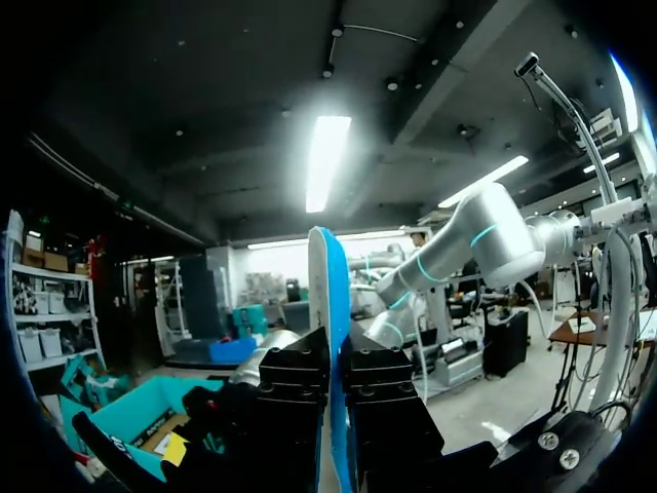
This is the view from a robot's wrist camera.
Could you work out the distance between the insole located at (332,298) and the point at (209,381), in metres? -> 0.68
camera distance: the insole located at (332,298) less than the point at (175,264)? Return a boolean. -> True
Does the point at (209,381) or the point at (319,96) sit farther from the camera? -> point at (319,96)
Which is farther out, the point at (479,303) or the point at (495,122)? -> point at (495,122)
